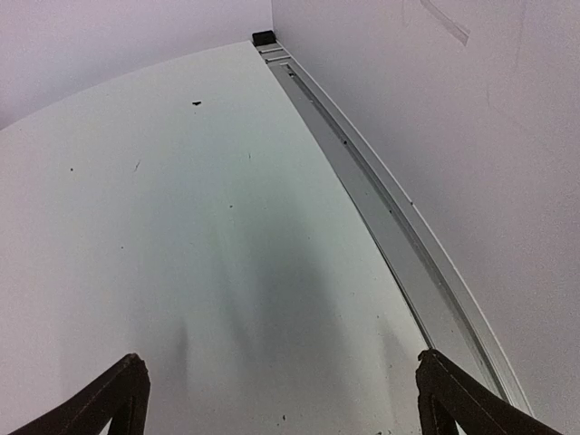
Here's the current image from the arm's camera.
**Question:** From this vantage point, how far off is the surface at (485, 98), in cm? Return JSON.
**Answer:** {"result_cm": 11.9}

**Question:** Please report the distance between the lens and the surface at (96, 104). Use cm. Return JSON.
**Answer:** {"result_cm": 29.2}

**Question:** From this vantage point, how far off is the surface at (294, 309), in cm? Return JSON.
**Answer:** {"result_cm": 15.3}

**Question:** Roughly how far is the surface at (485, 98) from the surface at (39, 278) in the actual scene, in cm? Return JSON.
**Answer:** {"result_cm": 28.5}

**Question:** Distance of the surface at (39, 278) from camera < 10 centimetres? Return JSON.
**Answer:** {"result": false}

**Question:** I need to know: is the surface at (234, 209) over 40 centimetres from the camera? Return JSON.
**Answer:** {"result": false}

